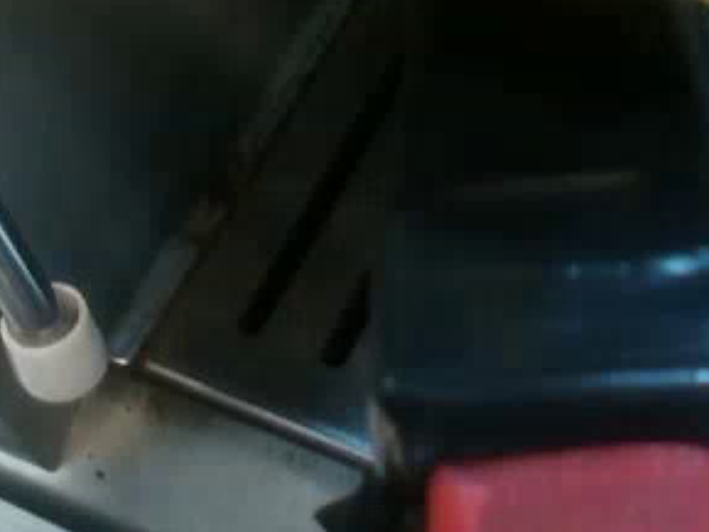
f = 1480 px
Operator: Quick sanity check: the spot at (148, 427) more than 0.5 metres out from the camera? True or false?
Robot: False
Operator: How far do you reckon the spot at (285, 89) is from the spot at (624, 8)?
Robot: 0.168 metres
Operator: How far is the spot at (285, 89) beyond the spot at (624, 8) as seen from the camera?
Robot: 0.164 metres
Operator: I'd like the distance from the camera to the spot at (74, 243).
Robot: 0.240 metres
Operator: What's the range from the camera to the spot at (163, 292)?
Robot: 0.264 metres
